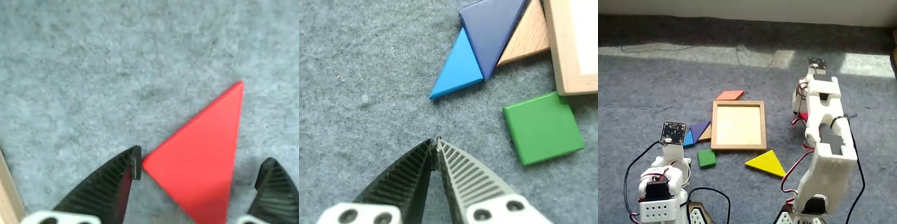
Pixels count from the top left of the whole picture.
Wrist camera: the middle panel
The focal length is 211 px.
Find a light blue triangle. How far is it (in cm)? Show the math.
Location: (459, 70)
Opposite edges: (445, 63), (481, 80)
Span in pixels = sqrt((481 - 445)**2 + (80 - 63)**2) = 40 px
Real span ~ 2.4 cm
Depth = focal length * real span / span in pixels = 211 * 2.4 / 40 = 12.7 cm
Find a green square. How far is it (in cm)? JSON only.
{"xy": [542, 127], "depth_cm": 11.8}
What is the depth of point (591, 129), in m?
0.125
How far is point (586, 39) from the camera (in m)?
0.125
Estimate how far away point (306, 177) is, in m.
0.142
